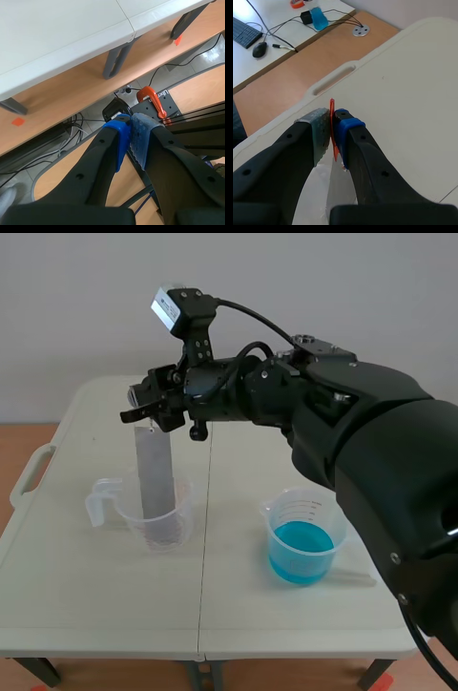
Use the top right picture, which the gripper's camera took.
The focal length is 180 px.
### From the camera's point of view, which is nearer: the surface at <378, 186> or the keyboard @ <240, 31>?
surface at <378, 186>

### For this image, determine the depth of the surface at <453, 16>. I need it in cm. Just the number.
49.3

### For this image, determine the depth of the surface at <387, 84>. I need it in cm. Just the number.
32.7

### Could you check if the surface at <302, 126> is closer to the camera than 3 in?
No

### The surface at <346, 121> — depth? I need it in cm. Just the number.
10.6

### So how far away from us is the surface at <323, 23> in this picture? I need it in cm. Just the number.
82.8

